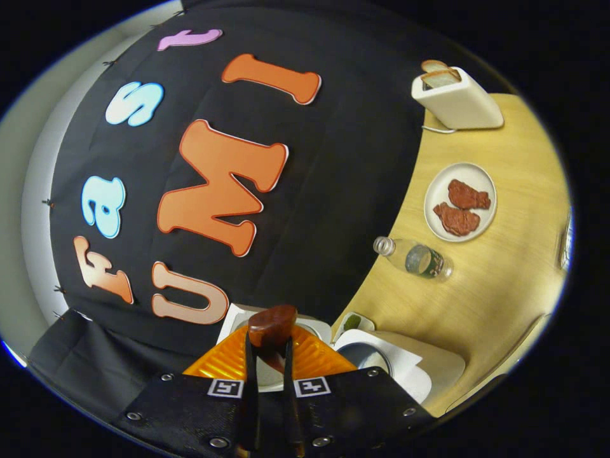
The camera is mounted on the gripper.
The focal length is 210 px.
the surface at (x=403, y=310) observed depth - 438 mm.
farthest of the surface at (x=133, y=184) and the surface at (x=152, y=259) - The surface at (x=152, y=259).
the surface at (x=347, y=325) distance to camera - 575 mm.
distance from camera to the surface at (x=363, y=145) - 557 mm.
